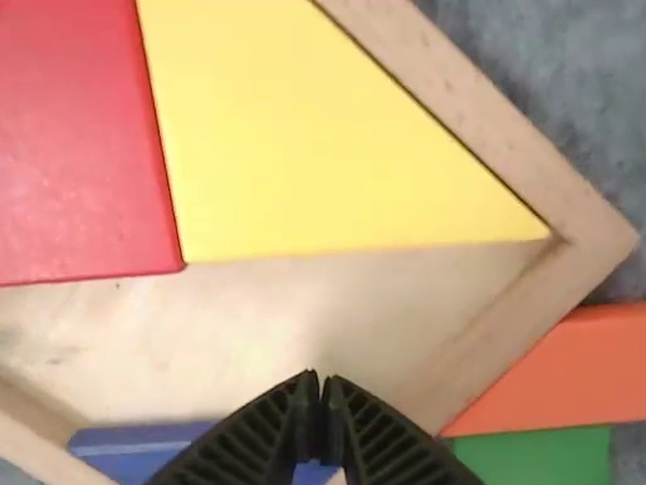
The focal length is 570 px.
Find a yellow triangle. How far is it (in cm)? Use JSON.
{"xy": [316, 137], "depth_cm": 10.3}
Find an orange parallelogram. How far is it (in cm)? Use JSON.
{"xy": [602, 366], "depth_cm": 11.7}
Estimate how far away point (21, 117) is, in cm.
10.0
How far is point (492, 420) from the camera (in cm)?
12.2
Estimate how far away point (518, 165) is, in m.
0.10
